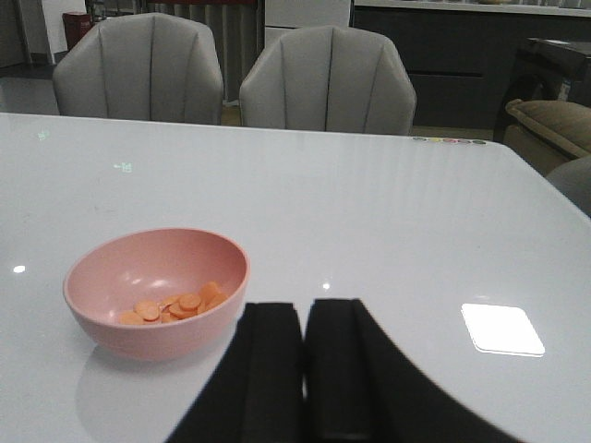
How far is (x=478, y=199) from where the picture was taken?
2.106ft

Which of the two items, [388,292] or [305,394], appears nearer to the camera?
[305,394]

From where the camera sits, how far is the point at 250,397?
8.0cm

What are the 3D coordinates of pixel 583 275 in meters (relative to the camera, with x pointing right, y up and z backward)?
(0.303, -0.068, -0.480)

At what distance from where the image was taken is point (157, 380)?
0.328 meters

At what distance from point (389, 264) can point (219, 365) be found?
0.407 metres

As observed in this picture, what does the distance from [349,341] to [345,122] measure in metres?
1.268

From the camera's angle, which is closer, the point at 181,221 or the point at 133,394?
the point at 133,394

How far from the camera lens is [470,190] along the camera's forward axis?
67.1 centimetres

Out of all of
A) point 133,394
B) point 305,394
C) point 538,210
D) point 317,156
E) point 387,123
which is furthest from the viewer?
point 387,123

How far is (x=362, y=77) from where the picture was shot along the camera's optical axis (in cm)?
128.4

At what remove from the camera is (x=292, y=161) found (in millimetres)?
752

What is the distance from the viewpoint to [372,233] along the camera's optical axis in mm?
540

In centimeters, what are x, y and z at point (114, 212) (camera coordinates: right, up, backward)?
(-21.9, -0.2, -56.0)

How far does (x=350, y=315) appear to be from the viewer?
10.9cm

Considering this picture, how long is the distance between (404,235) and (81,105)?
113.0 cm

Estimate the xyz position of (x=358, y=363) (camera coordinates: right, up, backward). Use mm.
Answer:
(13, -31, -92)

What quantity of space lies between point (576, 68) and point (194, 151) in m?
1.493

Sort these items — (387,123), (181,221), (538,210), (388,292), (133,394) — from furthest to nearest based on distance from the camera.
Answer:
(387,123), (538,210), (181,221), (388,292), (133,394)

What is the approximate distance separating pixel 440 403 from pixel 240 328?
0.047 meters

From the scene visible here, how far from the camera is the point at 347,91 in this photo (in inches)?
51.45

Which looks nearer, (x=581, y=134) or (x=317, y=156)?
(x=317, y=156)

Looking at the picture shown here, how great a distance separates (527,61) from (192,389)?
2.106m
